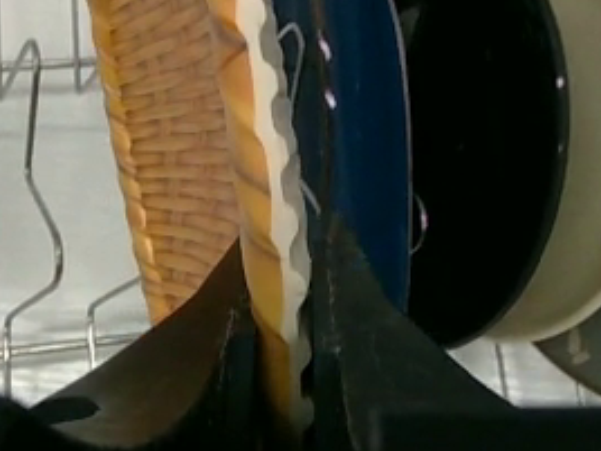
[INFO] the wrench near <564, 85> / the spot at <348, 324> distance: No wrench visible
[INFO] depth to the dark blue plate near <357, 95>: 225 millimeters
